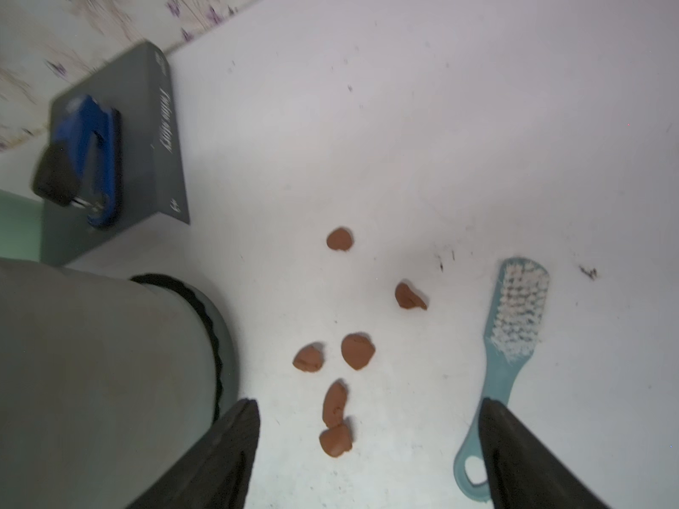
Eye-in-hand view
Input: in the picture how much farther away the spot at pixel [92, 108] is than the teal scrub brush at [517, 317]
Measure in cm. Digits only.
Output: 14.2
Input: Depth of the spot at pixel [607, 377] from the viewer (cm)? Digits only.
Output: 17.9
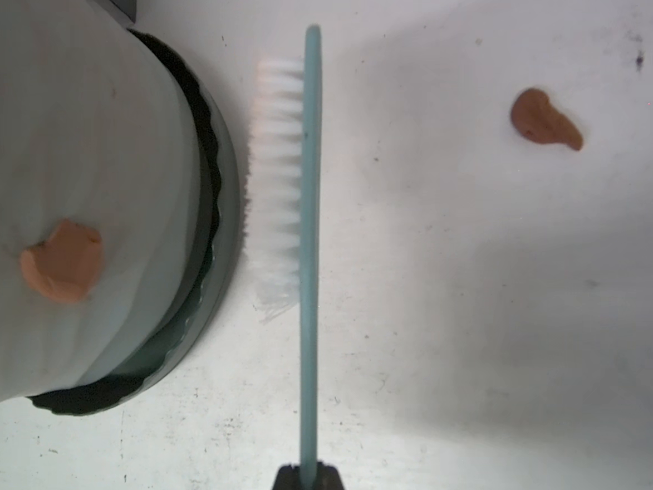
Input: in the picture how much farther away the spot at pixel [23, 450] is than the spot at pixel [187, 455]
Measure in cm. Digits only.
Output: 4.5
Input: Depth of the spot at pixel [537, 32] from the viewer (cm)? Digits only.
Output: 17.4
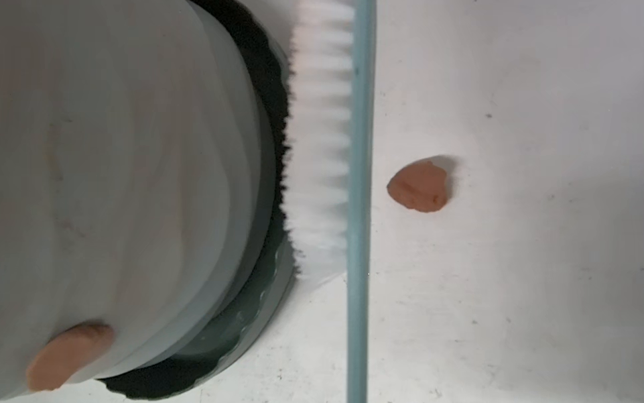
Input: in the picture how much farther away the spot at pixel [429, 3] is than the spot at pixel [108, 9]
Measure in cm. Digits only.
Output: 3.8
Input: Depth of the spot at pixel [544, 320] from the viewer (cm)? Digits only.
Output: 16.3
